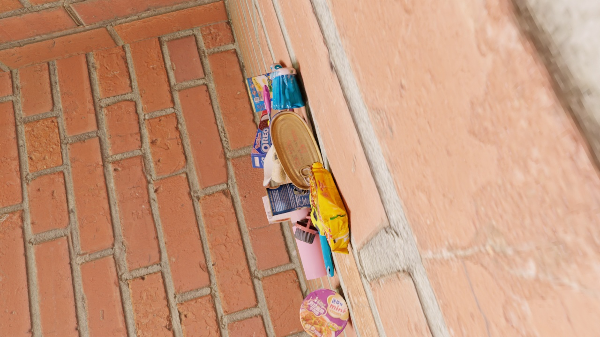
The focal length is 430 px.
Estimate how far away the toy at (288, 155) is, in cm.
89.5
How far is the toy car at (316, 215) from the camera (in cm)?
92.8
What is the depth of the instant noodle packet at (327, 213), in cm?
70.9
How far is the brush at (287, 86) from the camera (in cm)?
88.3
